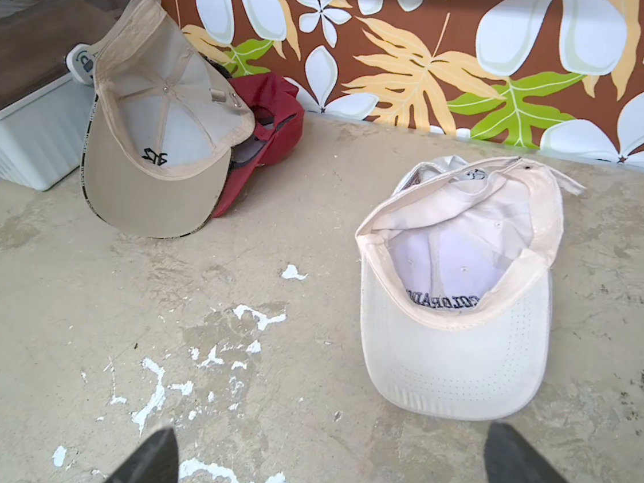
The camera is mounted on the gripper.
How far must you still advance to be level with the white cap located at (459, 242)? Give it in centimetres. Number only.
34.5
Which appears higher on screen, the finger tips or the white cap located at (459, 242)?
the white cap located at (459, 242)
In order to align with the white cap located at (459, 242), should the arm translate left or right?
right
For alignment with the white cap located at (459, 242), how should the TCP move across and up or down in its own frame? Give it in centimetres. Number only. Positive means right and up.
(15.2, -12.9)
